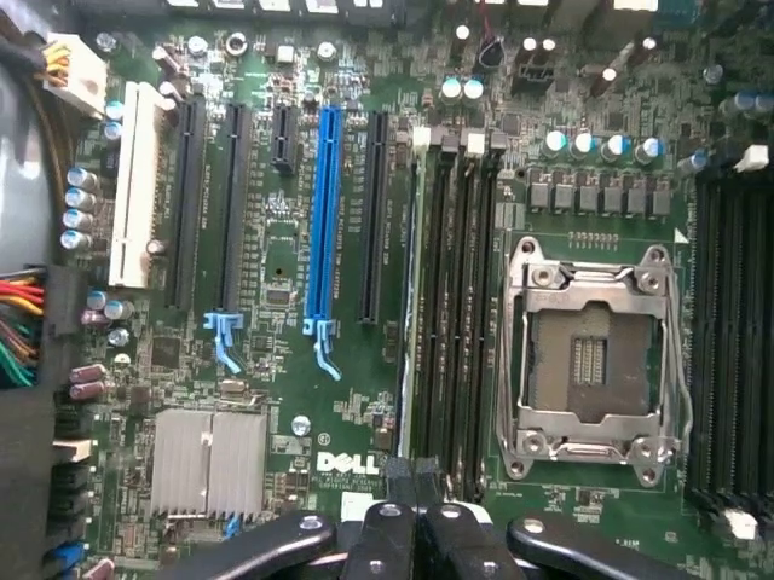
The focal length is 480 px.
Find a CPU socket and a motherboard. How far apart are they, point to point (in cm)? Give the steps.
CPU socket: pixel (589, 332), depth ≈ 20.2 cm
Motherboard: pixel (364, 244), depth ≈ 20.4 cm
Difference across the image ≈ 10.3 cm
Depth difference = 20.4 − 20.2 = 0.2 cm
Distance = √(difference across the image² + depth difference²) = √(10.3² + 0.2²) = 10.3 cm
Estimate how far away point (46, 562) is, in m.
0.190
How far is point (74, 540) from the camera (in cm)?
20.3
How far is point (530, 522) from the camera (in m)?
0.092
